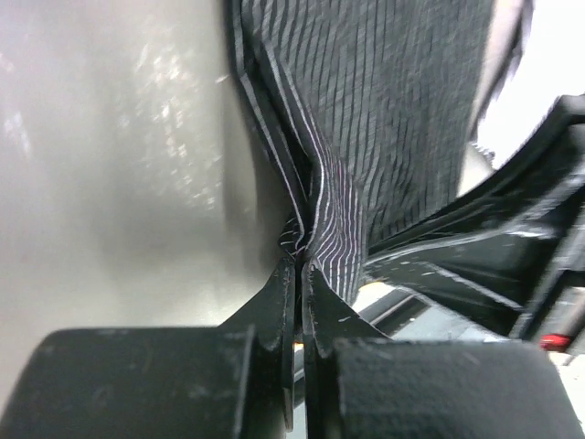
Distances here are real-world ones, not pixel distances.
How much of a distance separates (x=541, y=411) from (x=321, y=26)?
150mm

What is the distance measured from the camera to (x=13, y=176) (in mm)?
96

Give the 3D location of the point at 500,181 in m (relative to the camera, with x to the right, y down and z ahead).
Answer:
(0.088, -0.017, 0.153)

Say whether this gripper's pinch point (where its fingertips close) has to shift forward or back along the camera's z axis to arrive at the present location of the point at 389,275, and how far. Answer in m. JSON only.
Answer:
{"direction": "forward", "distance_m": 0.038}

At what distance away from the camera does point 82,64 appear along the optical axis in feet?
0.323

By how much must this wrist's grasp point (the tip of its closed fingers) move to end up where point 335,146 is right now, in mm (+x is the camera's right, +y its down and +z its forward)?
(16, -52, 13)

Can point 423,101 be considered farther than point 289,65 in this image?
Yes

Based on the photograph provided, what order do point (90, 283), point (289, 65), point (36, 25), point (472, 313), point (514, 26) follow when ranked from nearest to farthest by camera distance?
point (36, 25) → point (90, 283) → point (289, 65) → point (472, 313) → point (514, 26)

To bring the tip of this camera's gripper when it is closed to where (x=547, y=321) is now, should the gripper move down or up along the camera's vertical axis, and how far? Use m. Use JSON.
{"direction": "down", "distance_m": 0.022}

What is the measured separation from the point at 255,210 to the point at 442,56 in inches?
5.27

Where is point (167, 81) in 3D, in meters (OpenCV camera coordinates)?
(-0.042, -0.045, 0.115)

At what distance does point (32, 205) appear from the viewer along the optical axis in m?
0.100

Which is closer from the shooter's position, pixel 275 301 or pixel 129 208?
pixel 275 301

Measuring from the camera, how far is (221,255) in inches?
5.83

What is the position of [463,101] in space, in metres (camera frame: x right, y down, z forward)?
(0.100, -0.071, 0.212)

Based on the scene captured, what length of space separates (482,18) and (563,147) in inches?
4.69

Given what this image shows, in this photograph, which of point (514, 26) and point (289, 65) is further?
point (514, 26)

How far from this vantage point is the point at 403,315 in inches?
11.18

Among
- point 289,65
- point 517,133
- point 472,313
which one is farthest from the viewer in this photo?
point 517,133

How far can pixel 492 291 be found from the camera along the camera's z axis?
0.533 ft

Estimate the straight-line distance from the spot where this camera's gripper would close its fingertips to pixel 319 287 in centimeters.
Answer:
4.2

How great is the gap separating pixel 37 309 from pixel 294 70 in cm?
12.2

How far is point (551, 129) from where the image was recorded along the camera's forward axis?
0.136 meters

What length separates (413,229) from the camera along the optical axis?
0.585 feet

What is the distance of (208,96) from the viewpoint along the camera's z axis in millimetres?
125

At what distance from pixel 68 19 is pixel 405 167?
15.9 centimetres

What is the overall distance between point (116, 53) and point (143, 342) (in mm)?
100
